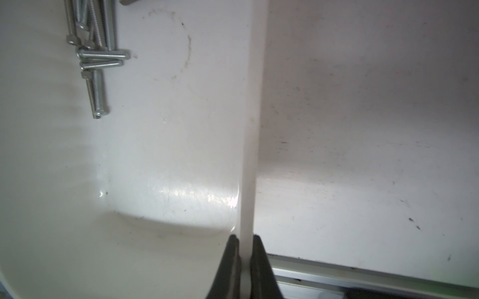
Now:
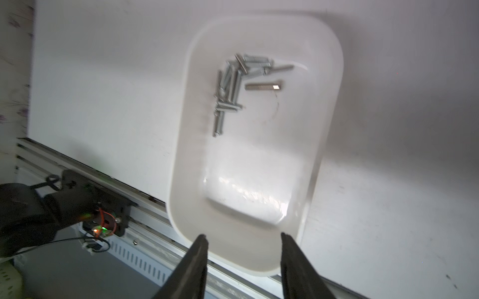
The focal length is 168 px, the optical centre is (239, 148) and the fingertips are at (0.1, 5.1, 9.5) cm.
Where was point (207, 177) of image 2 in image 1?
[106, 189]
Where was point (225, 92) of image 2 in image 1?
[90, 30]
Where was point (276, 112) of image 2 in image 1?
[189, 53]
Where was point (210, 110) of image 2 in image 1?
[75, 73]
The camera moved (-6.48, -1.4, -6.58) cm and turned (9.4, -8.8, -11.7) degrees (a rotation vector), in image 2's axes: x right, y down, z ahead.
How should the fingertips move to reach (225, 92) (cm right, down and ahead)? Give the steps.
In image 1: (90, 30)
Lens distortion: small
Corrected for the turn = (90, 30) rotated by (-9.4, 8.8, 11.7) degrees = (160, 56)
Disparity in x = 160 - 225 = -65 px
Pixels from centre = 160 - 239 = -79 px
Depth = (focal length × move right - pixels from centre × move ahead) / disparity = (168 × (-6.48) - (-79) × (-6.58)) / (-65) = (-1088.64 - 519.82) / (-65) = -1608.46 / (-65) = 24.7 cm
Right of the camera ≈ -2.0 cm
Down from the camera ≈ -7.8 cm
From the fingertips = (right, down, depth) - fingertips = (-2.0, -7.8, 24.7) - (0.1, 5.1, 9.5) = (-2.1, -12.9, 15.2) cm
Between the fingers? no
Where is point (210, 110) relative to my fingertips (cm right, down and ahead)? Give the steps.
In image 1: (75, 73)
Lens distortion: small
Corrected for the turn = (75, 73) rotated by (-9.4, 8.8, 11.7) degrees = (139, 87)
Disparity in x = 139 - 210 = -71 px
Pixels from centre = 139 - 239 = -100 px
Depth = (focal length × move right - pixels from centre × move ahead) / disparity = (168 × (-6.48) - (-100) × (-6.58)) / (-71) = (-1088.64 - 658) / (-71) = -1746.64 / (-71) = 24.6 cm
Right of the camera ≈ -4.2 cm
Down from the camera ≈ -5.2 cm
From the fingertips = (right, down, depth) - fingertips = (-4.2, -5.2, 24.6) - (0.1, 5.1, 9.5) = (-4.3, -10.3, 15.1) cm
Between the fingers? no
